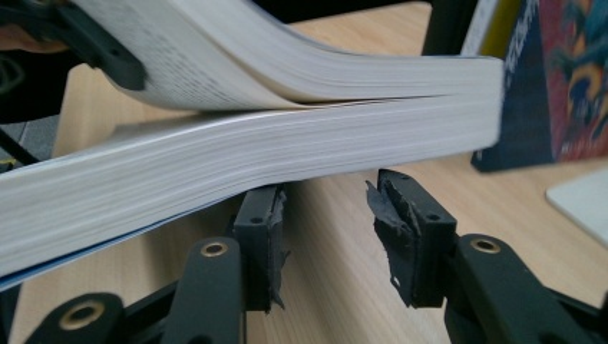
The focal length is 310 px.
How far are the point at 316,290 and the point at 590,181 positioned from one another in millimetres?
231

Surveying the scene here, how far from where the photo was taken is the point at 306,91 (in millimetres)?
96

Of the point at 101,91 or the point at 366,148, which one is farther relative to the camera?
the point at 101,91

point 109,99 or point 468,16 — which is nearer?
point 468,16

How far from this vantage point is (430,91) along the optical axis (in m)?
0.111

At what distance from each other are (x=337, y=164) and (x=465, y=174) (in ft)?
0.613

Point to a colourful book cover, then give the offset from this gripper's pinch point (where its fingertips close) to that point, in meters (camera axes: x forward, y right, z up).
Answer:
(565, 79), offset (0.103, 0.174, 0.071)

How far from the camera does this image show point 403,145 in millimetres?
117

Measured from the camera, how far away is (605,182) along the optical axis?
0.239 meters

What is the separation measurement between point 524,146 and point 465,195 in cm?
6.3

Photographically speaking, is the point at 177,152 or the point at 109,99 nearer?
the point at 177,152

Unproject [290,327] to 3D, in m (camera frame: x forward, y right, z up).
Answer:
(0.170, -0.007, -0.085)

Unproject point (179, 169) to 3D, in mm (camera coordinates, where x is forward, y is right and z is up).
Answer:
(89, -35, 1)

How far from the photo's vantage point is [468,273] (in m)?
0.062

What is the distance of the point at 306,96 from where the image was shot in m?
0.099

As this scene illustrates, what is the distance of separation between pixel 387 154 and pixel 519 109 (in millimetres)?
168

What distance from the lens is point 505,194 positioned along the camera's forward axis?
0.235 metres

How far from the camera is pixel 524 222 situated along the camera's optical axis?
21.6cm
